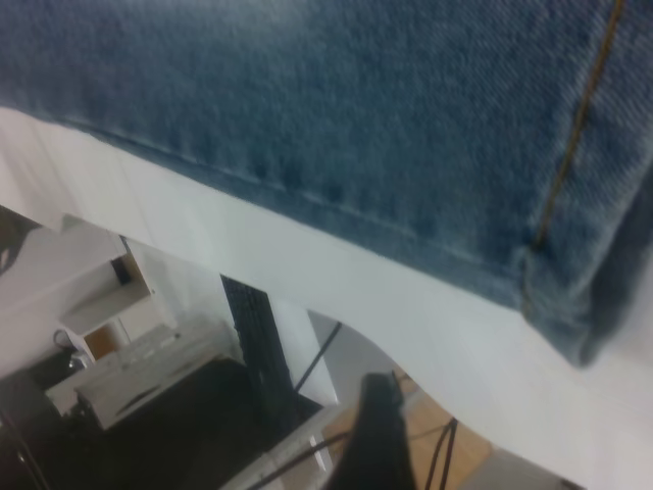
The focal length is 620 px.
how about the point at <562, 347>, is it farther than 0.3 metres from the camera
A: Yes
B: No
B
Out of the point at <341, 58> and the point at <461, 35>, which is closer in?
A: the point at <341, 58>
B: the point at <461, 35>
B
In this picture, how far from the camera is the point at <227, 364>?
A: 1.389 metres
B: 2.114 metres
A
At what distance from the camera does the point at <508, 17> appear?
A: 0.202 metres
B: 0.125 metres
B
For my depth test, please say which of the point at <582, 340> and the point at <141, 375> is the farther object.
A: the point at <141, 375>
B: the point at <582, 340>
A
